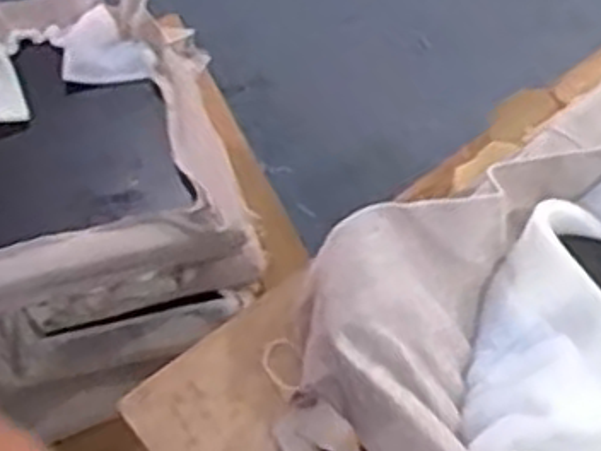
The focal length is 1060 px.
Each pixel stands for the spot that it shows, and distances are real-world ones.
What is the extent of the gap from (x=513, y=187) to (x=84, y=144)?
3.347ft

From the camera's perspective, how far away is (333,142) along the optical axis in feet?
7.450

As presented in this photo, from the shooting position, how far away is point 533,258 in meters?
0.695

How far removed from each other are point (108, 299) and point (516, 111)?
965 mm

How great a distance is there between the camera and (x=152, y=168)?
1.581 m

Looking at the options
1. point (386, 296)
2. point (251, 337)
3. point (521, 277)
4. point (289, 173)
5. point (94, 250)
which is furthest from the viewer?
point (289, 173)

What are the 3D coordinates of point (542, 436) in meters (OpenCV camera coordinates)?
(0.141, 0.123, 0.615)

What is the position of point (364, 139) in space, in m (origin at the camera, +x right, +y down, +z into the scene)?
(0.138, -0.186, 2.265)

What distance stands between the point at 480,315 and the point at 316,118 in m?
1.629

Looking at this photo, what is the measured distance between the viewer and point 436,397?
2.106 feet

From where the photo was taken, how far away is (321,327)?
2.070 ft

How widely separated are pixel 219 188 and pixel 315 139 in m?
0.713

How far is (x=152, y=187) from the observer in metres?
1.561

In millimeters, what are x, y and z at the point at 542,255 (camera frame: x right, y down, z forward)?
(160, 20, 694)

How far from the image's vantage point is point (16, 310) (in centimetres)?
158.8

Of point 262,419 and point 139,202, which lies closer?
point 262,419

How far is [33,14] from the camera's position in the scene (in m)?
1.721

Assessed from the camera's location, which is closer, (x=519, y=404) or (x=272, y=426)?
(x=519, y=404)

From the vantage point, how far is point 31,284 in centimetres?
152.9

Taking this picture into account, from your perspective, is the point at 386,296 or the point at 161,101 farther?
the point at 161,101

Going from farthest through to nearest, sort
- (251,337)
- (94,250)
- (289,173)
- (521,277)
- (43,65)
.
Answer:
1. (289,173)
2. (43,65)
3. (94,250)
4. (251,337)
5. (521,277)

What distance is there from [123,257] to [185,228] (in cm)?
10.3

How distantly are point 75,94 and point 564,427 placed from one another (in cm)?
121.5
